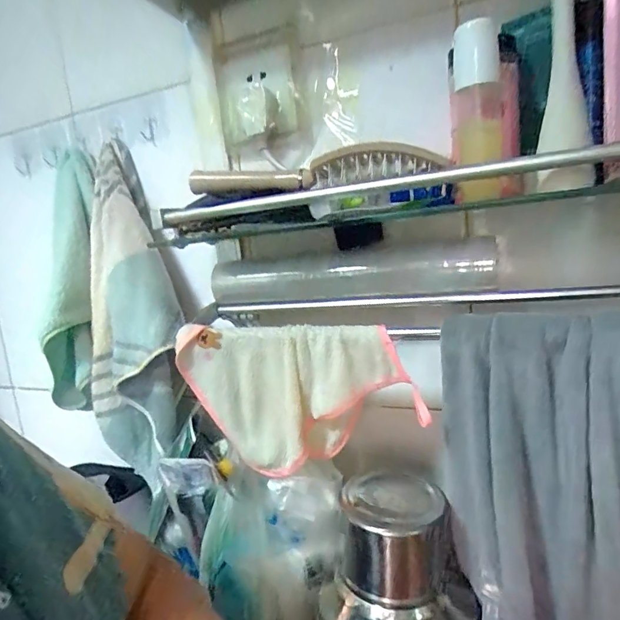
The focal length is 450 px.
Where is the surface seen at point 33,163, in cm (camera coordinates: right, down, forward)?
(-42.0, -22.2, 68.9)

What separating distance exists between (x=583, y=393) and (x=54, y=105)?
0.754 metres

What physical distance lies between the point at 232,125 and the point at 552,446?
45.3cm

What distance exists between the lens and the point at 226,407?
0.466 metres

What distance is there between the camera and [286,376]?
439mm

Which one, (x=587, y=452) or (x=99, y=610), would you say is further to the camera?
(x=587, y=452)

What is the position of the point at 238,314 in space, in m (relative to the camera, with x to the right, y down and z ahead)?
(-0.083, 0.005, 0.525)

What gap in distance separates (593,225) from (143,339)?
47.7 centimetres

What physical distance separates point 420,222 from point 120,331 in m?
0.374

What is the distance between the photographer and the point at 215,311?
21.11 inches

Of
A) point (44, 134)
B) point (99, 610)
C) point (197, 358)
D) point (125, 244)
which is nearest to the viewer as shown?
point (99, 610)

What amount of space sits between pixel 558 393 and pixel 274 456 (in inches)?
10.40

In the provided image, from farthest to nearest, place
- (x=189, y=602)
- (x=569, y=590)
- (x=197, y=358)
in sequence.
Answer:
(x=197, y=358)
(x=569, y=590)
(x=189, y=602)

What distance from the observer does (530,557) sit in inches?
14.26

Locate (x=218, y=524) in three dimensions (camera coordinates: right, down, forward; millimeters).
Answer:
(-90, 210, 446)

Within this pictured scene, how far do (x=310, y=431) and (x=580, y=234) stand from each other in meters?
0.314

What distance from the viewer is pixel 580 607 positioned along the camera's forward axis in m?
0.353

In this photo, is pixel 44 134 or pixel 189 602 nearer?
pixel 189 602

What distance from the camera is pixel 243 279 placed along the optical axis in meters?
0.517

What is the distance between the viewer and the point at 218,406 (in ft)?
1.532

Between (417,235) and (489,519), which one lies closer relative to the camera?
(489,519)

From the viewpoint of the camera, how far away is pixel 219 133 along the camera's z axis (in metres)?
0.541

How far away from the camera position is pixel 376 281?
457 mm
